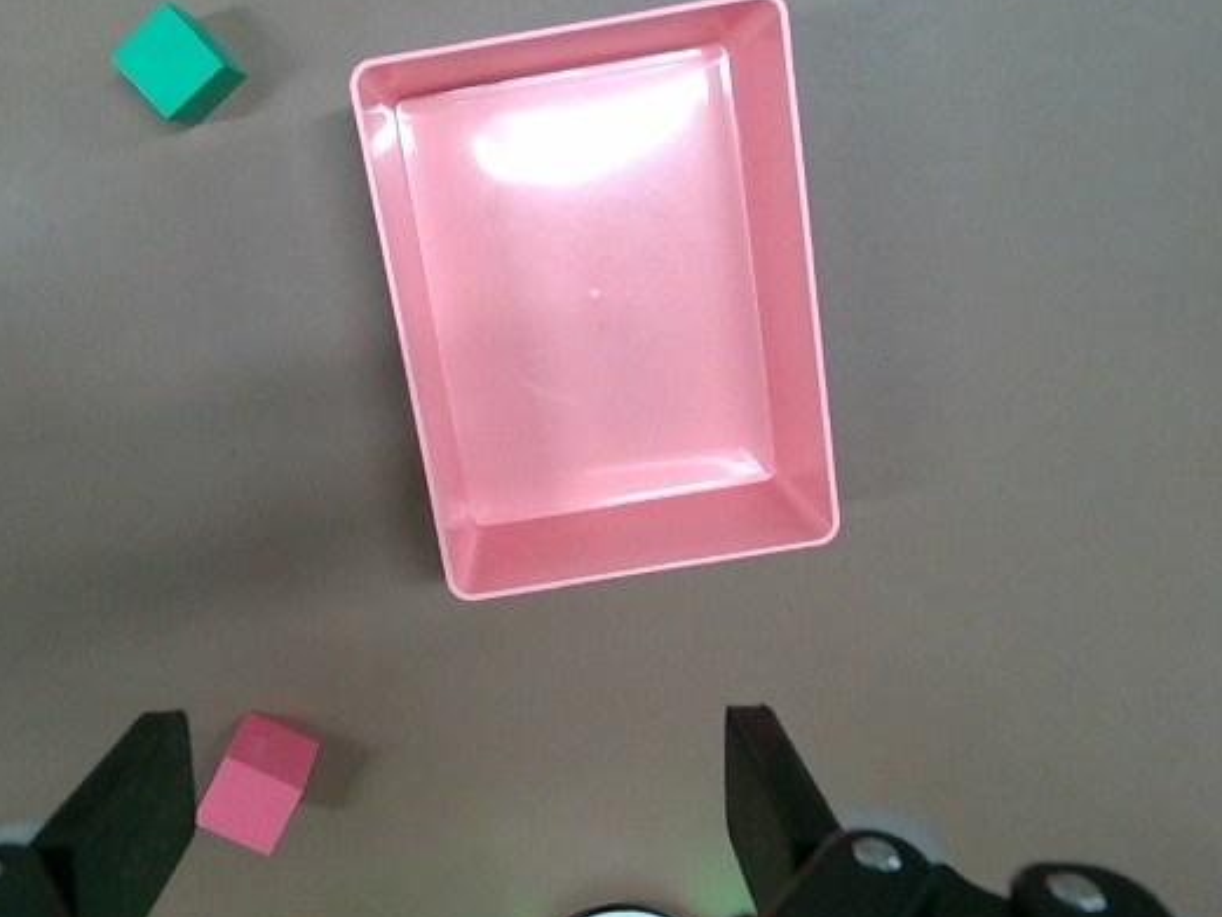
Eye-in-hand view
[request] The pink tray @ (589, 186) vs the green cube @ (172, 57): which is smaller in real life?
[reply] The green cube.
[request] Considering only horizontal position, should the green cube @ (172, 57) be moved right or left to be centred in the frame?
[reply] Right.
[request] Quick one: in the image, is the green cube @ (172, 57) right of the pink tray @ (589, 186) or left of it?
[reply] Left.
